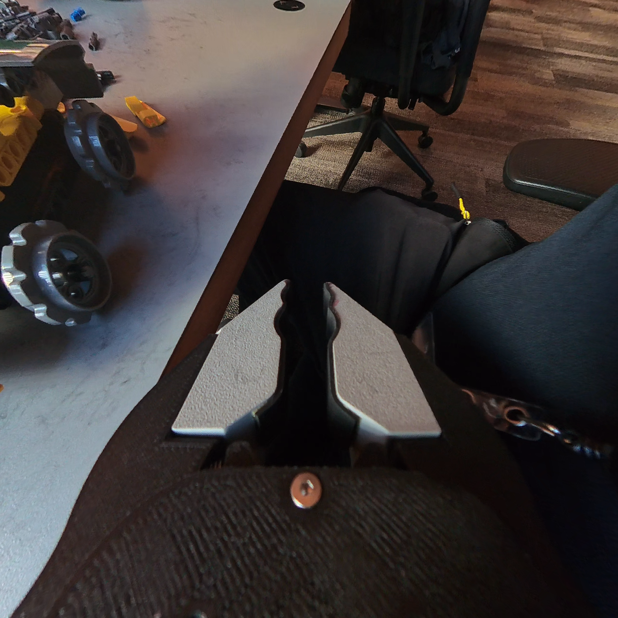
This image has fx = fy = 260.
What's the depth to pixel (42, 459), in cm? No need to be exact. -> 9
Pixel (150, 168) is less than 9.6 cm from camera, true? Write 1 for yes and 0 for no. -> 0
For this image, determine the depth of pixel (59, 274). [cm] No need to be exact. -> 9
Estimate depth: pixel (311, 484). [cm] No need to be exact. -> 5
